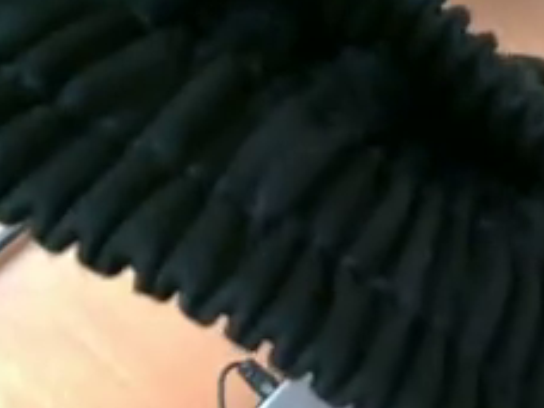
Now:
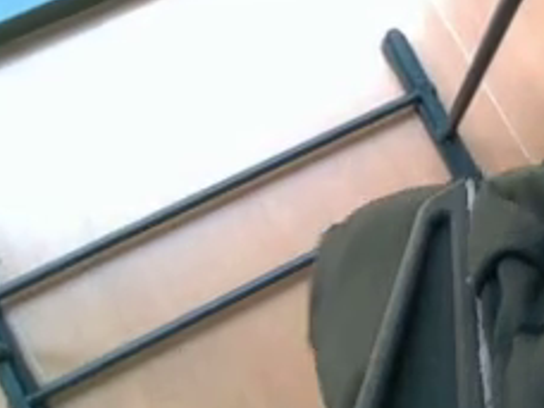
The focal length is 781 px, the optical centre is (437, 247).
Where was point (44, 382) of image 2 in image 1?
out of view
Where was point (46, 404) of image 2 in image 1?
out of view
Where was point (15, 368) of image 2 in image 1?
out of view
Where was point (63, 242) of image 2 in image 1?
out of view
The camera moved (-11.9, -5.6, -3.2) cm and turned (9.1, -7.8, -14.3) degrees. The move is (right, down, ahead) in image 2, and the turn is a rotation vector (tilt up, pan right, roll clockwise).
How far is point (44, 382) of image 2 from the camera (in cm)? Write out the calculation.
Match in image 1: out of view, so can't triangulate
Depth by eye ~ 111.8 cm
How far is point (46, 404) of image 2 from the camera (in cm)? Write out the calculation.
Match in image 1: out of view, so can't triangulate
Depth by eye ~ 111.0 cm
